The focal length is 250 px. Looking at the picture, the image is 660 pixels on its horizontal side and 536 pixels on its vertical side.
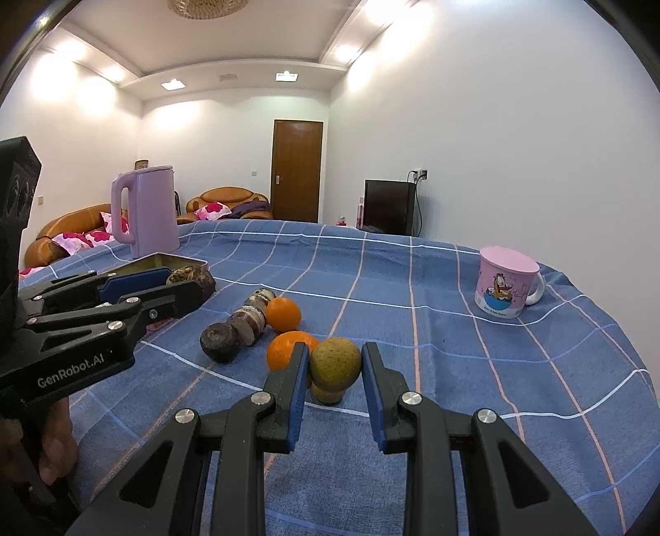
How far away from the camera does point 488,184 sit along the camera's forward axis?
1.036 m

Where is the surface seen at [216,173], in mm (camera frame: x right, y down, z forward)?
(-2009, -1896, 3739)

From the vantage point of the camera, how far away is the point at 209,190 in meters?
3.799

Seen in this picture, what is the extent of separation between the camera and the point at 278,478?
0.113 metres

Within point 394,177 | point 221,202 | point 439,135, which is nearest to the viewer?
point 439,135

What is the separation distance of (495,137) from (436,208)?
0.642m

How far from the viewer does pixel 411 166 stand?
170.9 cm

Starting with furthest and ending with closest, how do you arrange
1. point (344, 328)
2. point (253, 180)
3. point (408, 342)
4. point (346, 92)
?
point (253, 180)
point (346, 92)
point (344, 328)
point (408, 342)

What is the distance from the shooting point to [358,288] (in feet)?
1.243

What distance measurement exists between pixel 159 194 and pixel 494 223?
4.361 ft

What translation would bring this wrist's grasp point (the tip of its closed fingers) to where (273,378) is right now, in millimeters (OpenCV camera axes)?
(-25, 1, -35)

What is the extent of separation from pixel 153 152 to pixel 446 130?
15.062 feet

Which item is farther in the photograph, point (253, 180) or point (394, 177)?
point (253, 180)

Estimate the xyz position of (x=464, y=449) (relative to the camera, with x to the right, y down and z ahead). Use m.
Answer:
(0.043, 0.054, 0.061)

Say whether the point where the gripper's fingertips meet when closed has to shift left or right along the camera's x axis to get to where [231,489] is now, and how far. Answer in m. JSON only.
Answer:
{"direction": "left", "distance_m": 0.024}

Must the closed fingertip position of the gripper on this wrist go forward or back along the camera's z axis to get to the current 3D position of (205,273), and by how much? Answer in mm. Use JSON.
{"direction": "forward", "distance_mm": 24}

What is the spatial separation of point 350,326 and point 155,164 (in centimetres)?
489.0

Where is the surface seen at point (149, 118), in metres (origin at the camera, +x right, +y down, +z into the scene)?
(-3.331, -3.010, 2.922)

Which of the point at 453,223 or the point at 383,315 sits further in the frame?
the point at 453,223

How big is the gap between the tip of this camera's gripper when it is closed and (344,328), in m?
0.145

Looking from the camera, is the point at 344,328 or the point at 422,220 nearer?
the point at 344,328

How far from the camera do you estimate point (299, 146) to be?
4.016 m

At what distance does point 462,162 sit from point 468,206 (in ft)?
0.883

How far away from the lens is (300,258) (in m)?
0.474

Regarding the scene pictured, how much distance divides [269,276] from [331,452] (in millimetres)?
316

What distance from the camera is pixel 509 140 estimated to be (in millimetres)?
831

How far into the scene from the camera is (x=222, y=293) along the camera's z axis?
1.102 feet
